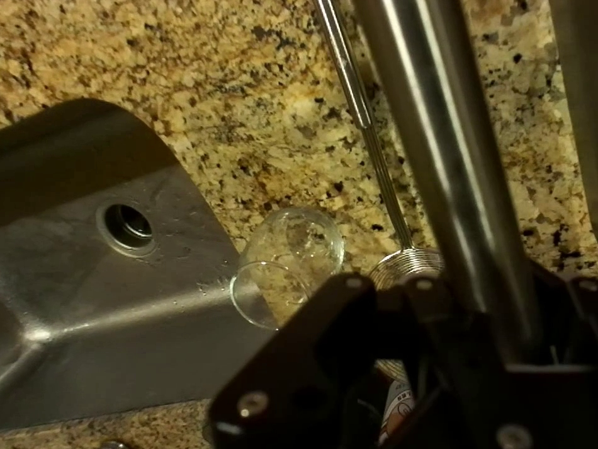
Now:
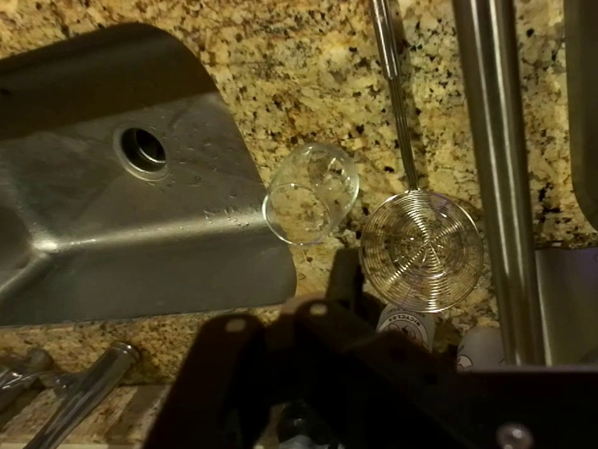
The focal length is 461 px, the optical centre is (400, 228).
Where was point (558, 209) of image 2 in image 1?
[577, 253]
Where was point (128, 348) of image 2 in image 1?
[120, 447]
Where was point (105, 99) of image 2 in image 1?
[83, 178]
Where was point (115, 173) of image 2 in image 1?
[101, 252]
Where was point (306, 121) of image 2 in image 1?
[278, 184]
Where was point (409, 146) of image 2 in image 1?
[395, 200]
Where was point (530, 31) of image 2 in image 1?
[517, 57]
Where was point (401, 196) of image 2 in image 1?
[395, 256]
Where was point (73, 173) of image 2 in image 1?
[59, 257]
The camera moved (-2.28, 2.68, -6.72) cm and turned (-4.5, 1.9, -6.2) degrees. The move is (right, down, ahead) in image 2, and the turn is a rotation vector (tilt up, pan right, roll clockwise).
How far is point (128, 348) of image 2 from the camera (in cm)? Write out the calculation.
Same point in image 1: (120, 447)
Lens distortion: small
Corrected for the turn = (120, 447) rotated by (4.5, -1.9, 6.2) degrees = (88, 377)
Shift in x = 88 - 128 = -40 px
Pixels from centre = 88 - 400 = -312 px
Depth = (focal length * move right - pixels from centre * move ahead) / shift = (461 * (-2.28) - (-312) * (-6.72)) / (-40) = (-1051.08 - 2096.64) / (-40) = -3147.72 / (-40) = 78.7 cm
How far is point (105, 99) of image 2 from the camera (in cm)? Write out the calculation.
Same point in image 1: (83, 178)
Lens distortion: small
Corrected for the turn = (83, 178) rotated by (4.5, -1.9, 6.2) degrees = (65, 103)
Shift in x = 65 - 105 = -40 px
Pixels from centre = 65 - 400 = -335 px
Depth = (focal length * move right - pixels from centre * move ahead) / shift = (461 * (-2.28) - (-335) * (-6.72)) / (-40) = (-1051.08 - 2251.2) / (-40) = -3302.28 / (-40) = 82.6 cm
